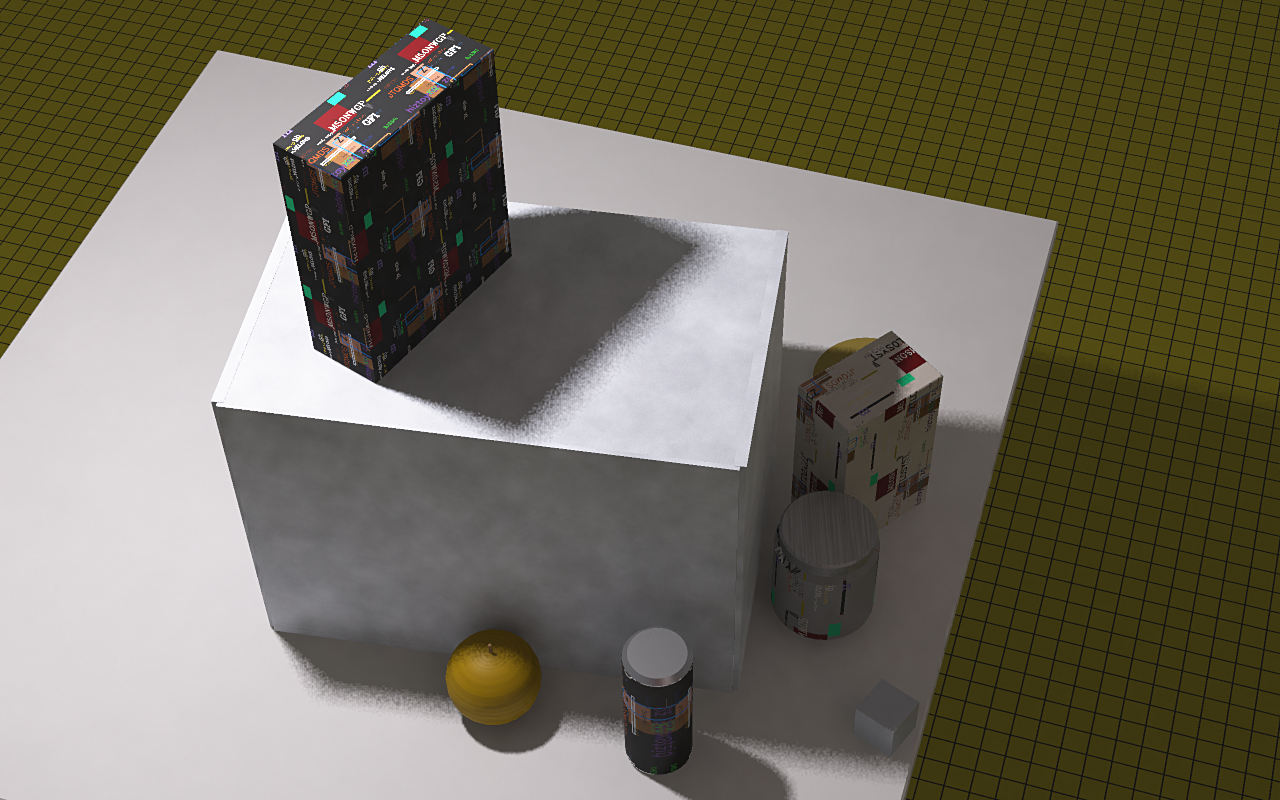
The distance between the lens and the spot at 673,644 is 1.53 meters.
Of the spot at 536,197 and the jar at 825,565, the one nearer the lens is the jar at 825,565.
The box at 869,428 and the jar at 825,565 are 0.12 meters apart.
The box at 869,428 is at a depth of 1.64 meters.
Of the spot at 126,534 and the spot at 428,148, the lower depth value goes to the spot at 428,148.
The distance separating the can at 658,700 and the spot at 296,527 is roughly 0.31 meters.
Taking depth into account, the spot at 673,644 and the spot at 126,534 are 0.53 meters apart.
